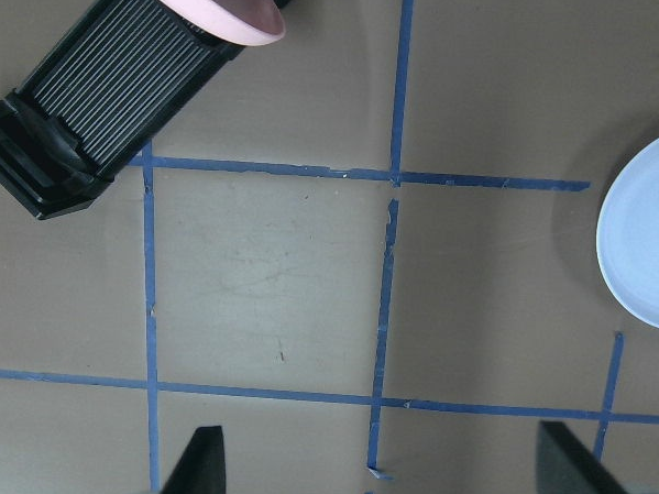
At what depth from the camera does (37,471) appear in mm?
577

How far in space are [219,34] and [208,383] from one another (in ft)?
1.163

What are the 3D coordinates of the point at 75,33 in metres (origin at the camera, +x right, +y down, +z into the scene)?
(-0.227, -0.191, 0.460)

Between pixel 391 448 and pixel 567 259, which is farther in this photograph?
pixel 391 448

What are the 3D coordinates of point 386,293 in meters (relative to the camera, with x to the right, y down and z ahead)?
(0.057, 0.046, 0.511)

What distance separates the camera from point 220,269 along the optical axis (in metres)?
0.514

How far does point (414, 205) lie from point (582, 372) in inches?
9.75

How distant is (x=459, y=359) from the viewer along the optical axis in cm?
52.3

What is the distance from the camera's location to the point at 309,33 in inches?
18.21

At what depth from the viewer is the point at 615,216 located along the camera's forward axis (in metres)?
0.475

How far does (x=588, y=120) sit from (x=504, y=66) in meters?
0.092

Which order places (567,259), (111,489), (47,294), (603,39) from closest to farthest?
(603,39)
(567,259)
(47,294)
(111,489)

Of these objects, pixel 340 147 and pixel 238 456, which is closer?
pixel 340 147

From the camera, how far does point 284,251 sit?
0.507 m

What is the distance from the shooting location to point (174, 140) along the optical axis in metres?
0.488

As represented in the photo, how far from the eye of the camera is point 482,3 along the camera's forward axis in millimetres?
450

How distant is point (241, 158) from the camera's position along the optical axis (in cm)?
49.0

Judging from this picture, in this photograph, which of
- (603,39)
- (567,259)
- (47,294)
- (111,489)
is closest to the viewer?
(603,39)

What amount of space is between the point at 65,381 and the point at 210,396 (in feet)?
0.518

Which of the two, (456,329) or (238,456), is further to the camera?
(238,456)

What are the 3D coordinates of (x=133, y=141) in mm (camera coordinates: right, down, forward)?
(-182, -98, 479)

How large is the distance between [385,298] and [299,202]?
129 mm

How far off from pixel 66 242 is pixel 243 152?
20.3 cm
